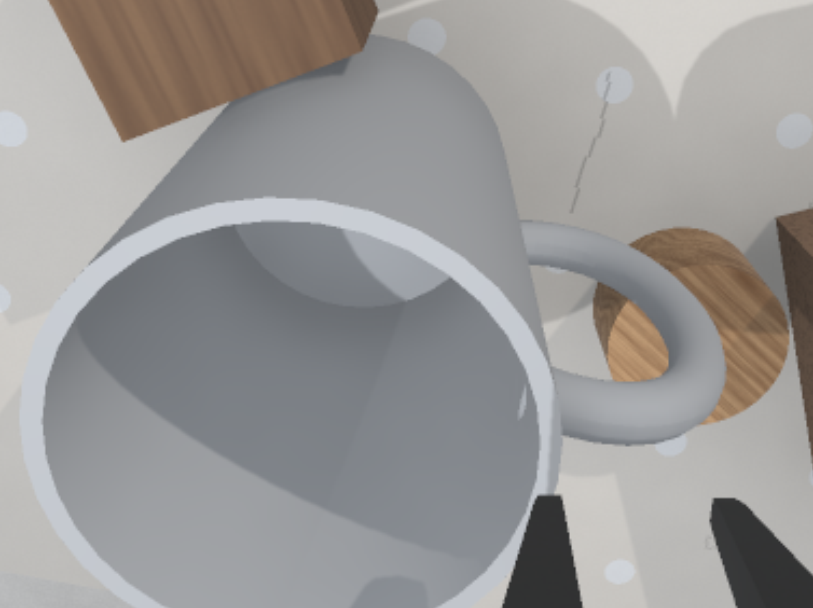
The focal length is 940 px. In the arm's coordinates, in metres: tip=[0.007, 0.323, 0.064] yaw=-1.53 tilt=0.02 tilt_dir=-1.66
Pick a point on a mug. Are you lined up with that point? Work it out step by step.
Mug: at (333, 369)
Going straight down, the gripper lands at: (600, 391)
Offset right in the image: about -0.048 m
Offset up in the image: about -0.031 m, ignoring height (the point only appears above the landing spot because of the viewpoint)
Image right, in the arm's axes = (cos(yaw), sin(yaw)) = (cos(-1.53), sin(-1.53)) = (0.041, -0.999)
Image up, in the arm's axes = (-sin(yaw), cos(yaw)) = (0.999, 0.041)
Move = offset right * image right + offset up * image up = -0.048 * (0.041, -0.999) + (-0.031) * (0.999, 0.041) = (-0.033, 0.047) m
Goal = tip + move = (0.007, 0.323) + (-0.033, 0.047) = (-0.026, 0.370) m
Length of the move = sqrt((-0.033)^2 + 0.047^2) = 0.057 m
Lined up (within 0.02 m)? 0.057 >= 0.02, so no
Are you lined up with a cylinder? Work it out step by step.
Cylinder: at (725, 300)
Going straight down, the gripper lands at: (600, 391)
Offset right in the image: about 0.043 m
Offset up in the image: about -0.019 m, ignoring height (the point only appears above the landing spot because of the viewpoint)
Image right, in the arm's axes = (cos(yaw), sin(yaw)) = (cos(-1.53), sin(-1.53)) = (0.041, -0.999)
Image up, in the arm's axes = (-sin(yaw), cos(yaw)) = (0.999, 0.041)
Move = offset right * image right + offset up * image up = 0.043 * (0.041, -0.999) + (-0.019) * (0.999, 0.041) = (-0.017, -0.044) m
Goal = tip + move = (0.007, 0.323) + (-0.017, -0.044) = (-0.010, 0.279) m
Length of the move = sqrt((-0.017)^2 + (-0.044)^2) = 0.047 m
Lined up (within 0.02 m)? 0.047 >= 0.02, so no
